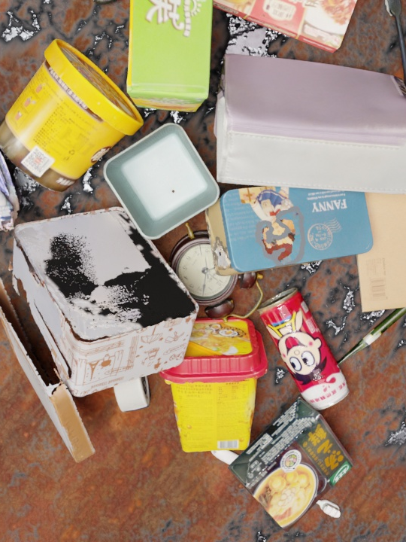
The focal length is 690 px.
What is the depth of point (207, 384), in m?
0.713
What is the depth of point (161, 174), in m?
0.676
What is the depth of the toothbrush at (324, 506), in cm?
84.0
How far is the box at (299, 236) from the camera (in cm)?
73.6
